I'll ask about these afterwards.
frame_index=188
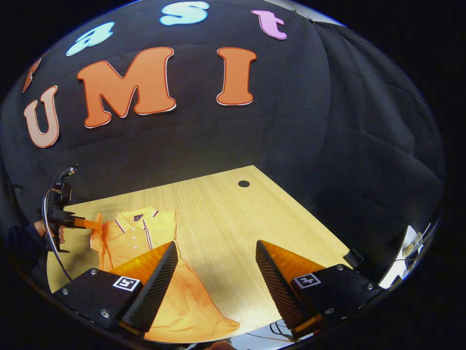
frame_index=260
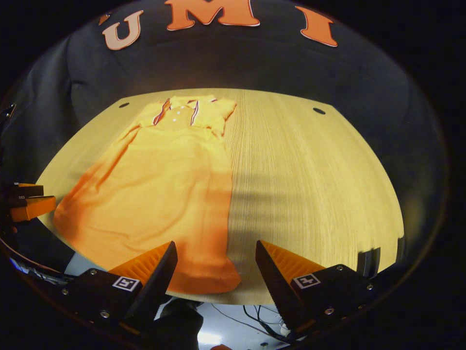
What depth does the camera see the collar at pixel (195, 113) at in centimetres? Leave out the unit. 39.3
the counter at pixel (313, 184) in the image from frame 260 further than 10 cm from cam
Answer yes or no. yes
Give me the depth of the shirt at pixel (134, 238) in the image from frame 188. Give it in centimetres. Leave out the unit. 38.8
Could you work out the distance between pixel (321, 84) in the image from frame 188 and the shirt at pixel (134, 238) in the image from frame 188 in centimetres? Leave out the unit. 113.2
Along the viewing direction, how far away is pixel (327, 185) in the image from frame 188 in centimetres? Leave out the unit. 79.5
